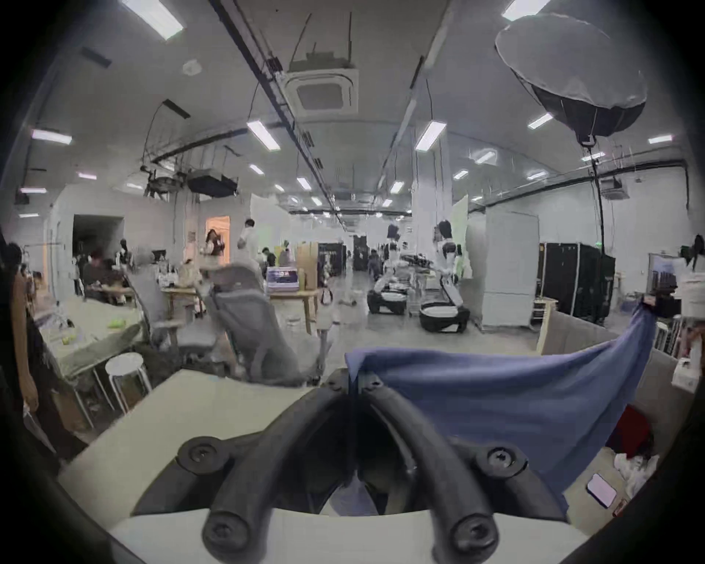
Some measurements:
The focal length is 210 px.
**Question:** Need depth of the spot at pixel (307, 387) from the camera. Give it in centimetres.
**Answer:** roughly 93.0 cm

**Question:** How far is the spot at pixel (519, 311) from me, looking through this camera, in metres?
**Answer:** roughly 2.573 m

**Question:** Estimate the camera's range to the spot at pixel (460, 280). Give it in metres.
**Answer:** roughly 3.244 m

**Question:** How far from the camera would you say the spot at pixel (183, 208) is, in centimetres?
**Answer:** roughly 525.1 cm

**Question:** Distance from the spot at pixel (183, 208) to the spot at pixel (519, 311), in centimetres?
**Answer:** roughly 920.5 cm

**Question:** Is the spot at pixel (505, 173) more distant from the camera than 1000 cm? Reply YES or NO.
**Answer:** NO

